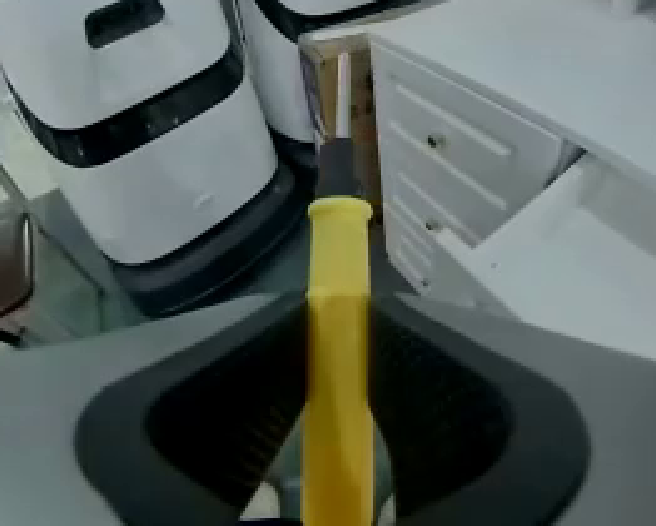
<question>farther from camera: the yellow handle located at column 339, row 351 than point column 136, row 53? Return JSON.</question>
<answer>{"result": false}</answer>
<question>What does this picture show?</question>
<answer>A gripper holds a tool by its handle, with an open drawer in a cabinet on the right and rounded machines with dark bands on the left.</answer>
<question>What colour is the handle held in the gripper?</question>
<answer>The handle is yellow.</answer>
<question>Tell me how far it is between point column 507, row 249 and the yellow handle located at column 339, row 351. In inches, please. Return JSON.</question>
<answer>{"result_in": 11.9}</answer>
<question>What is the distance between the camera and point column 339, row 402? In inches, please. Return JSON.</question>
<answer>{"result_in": 4.8}</answer>
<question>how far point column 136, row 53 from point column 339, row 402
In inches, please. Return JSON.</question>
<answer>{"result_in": 30.7}</answer>
